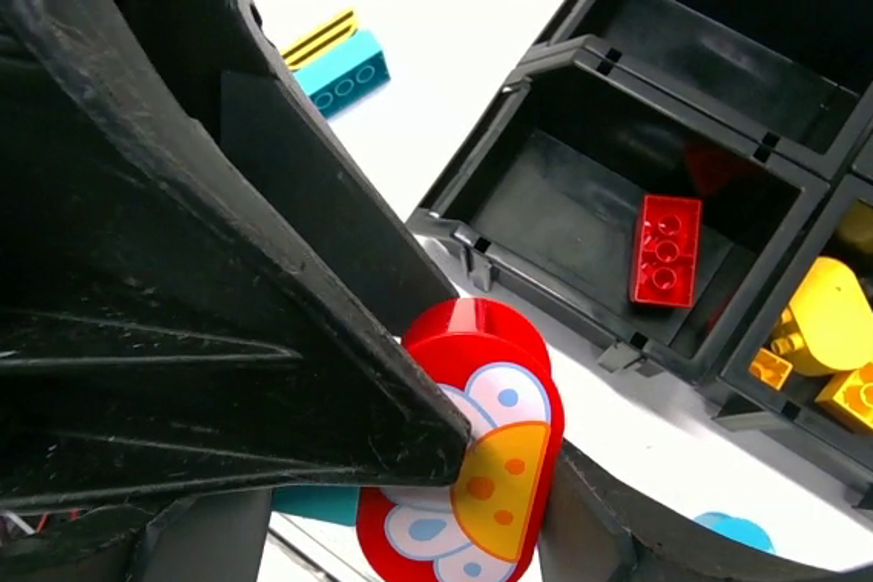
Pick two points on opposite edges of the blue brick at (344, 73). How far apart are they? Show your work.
Actual size: about 3.5 cm
Edge pixels: (330, 51), (360, 98)
Apparent size = sqrt((360 - 330)^2 + (98 - 51)^2) = 56 px
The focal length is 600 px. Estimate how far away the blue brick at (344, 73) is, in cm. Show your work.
Distance = focal length * actual size / apparent size = 600 * 3.5 / 56 = 37.5 cm
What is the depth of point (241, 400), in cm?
9.3
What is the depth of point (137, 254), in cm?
8.1
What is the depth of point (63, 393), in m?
0.09
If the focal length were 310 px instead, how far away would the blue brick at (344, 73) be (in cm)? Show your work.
Distance = focal length * actual size / apparent size = 310 * 3.5 / 56 = 19.4 cm
